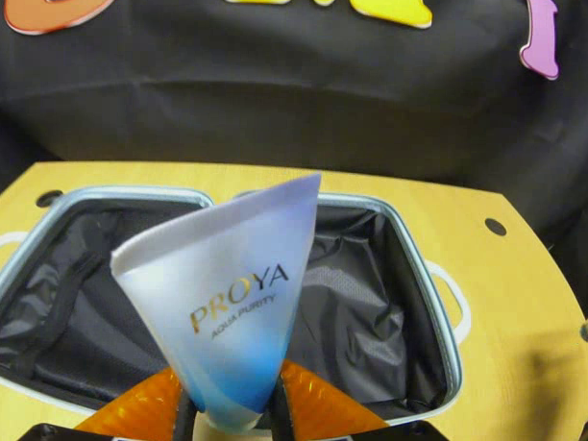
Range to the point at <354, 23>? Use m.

Around 0.377 metres.

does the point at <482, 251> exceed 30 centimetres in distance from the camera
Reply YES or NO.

YES.

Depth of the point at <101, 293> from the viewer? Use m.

Around 0.251 metres.

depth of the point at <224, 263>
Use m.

Around 0.072 metres.

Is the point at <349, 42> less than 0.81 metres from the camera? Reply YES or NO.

YES.

